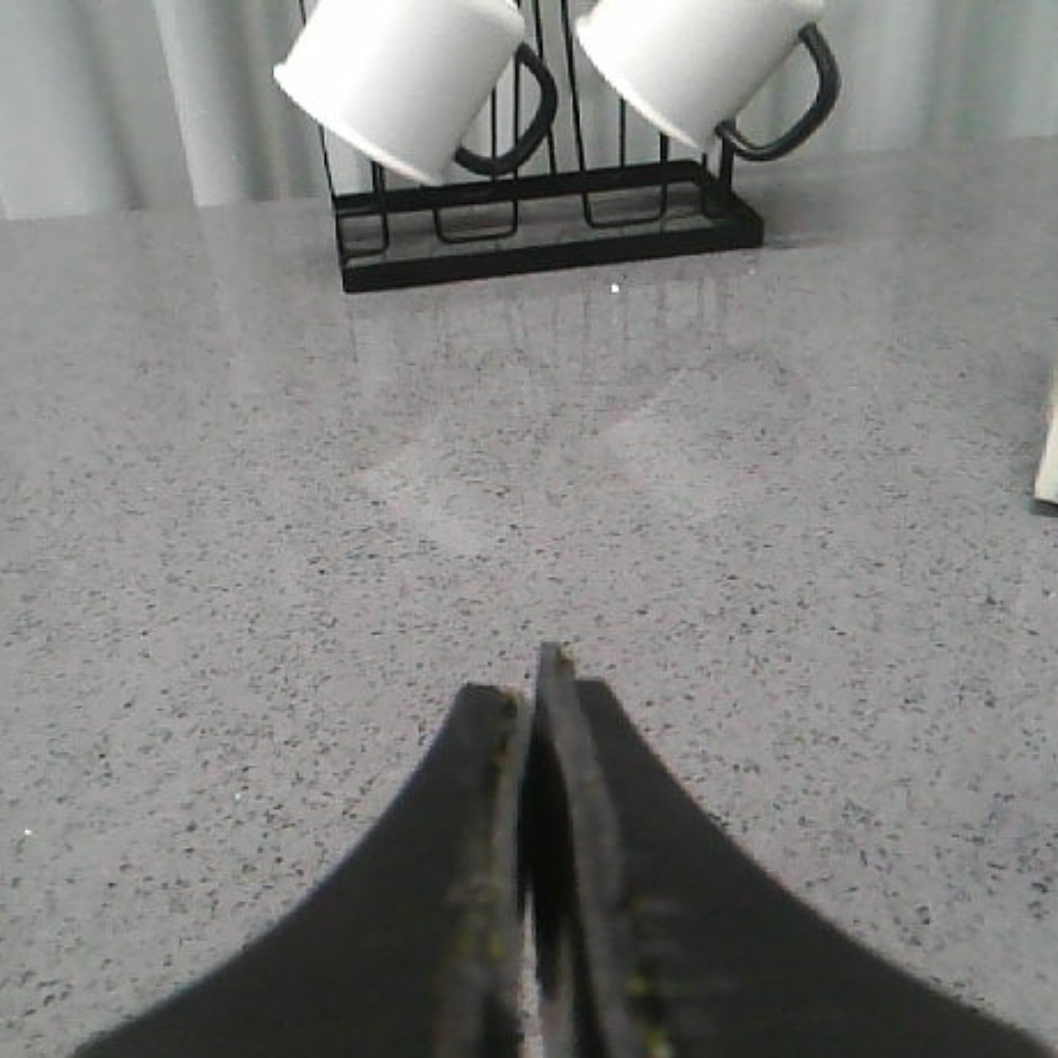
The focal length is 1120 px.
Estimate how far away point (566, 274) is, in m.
0.588
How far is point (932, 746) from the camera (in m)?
0.283
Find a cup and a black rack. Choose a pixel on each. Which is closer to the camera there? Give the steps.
Cup: pixel (686, 58), depth ~ 52.4 cm
Black rack: pixel (633, 208), depth ~ 65.3 cm
Depths: 52.4 < 65.3
Answer: cup
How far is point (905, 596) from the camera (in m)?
0.335
